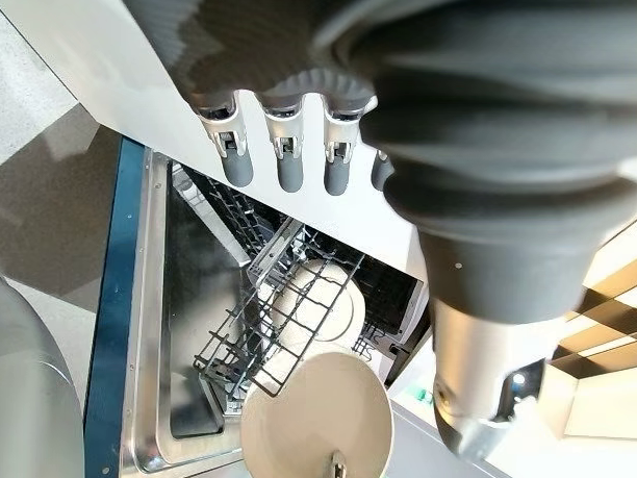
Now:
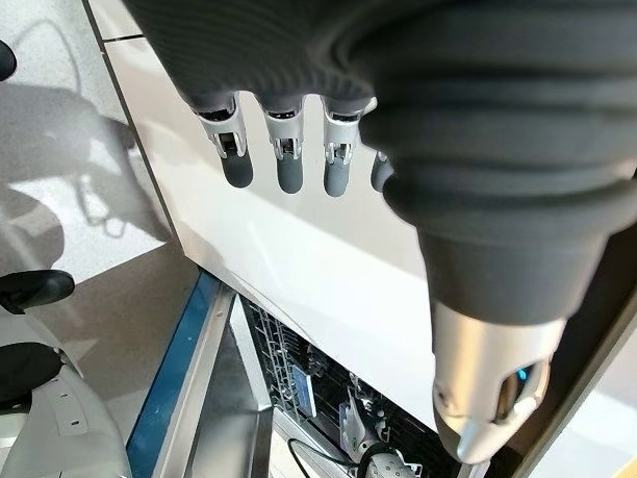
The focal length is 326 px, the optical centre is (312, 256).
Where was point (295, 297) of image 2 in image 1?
hidden
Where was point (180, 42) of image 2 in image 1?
on the gripper
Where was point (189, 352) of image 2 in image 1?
[134, 229]
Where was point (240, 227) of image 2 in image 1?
[145, 72]
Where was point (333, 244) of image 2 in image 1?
hidden
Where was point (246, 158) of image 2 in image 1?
on the gripper
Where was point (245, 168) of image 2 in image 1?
on the gripper
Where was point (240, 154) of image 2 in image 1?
on the gripper
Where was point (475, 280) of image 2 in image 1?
on the gripper
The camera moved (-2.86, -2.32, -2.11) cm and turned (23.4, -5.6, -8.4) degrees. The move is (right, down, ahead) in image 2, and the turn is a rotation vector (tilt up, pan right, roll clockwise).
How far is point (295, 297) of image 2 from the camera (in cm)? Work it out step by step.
Match in image 1: hidden, so can't triangulate
Estimated depth: about 50.3 cm
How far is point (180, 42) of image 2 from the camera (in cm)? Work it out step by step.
Match in image 1: it moves with the camera, so can't triangulate
Estimated depth: about 7.3 cm
